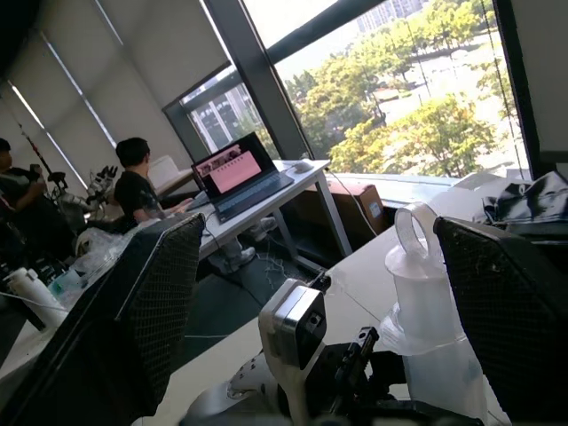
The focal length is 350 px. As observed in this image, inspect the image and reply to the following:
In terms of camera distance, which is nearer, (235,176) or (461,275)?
(461,275)

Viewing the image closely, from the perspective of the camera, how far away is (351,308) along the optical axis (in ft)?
1.948

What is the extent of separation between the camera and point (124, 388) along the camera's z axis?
64 millimetres

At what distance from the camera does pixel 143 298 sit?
2.60 inches

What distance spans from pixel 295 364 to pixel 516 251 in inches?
6.56

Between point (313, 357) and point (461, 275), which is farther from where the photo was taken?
point (313, 357)

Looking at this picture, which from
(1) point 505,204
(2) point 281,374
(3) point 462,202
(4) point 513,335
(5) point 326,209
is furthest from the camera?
(5) point 326,209

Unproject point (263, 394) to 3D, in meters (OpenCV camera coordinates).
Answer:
(-0.008, 0.121, 0.236)

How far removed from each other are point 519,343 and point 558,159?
0.827 metres

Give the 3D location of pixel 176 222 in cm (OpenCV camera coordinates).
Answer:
(-2.5, 0.2, 9.0)

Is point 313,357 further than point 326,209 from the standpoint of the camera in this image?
No

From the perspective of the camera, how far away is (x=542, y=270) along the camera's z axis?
0.069 metres

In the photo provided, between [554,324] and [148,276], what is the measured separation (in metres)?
0.074

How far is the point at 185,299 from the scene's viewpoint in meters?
0.081

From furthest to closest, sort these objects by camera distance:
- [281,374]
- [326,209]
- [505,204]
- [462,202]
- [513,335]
[326,209] → [462,202] → [505,204] → [281,374] → [513,335]

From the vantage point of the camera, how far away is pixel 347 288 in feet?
2.115

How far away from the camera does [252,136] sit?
1343 mm

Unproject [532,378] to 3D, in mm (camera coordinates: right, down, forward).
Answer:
(49, 32, 67)

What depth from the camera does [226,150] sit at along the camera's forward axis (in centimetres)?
135.6

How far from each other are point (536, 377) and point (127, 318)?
77mm

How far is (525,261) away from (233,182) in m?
1.340

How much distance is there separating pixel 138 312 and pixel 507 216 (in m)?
0.559

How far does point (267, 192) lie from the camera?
49.41 inches
